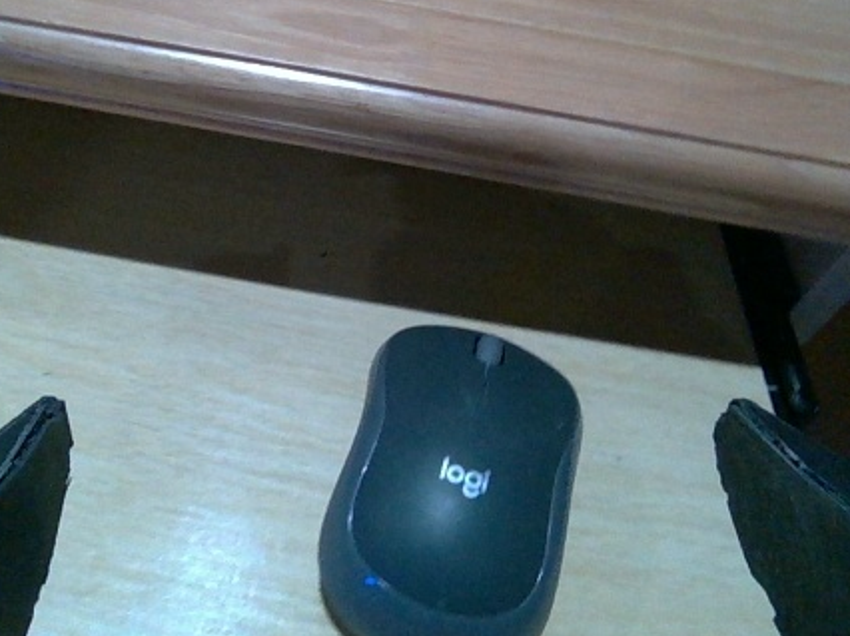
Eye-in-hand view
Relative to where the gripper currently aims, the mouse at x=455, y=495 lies 2.2 cm right and 6.5 cm down.
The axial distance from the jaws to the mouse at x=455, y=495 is 4.9 cm.
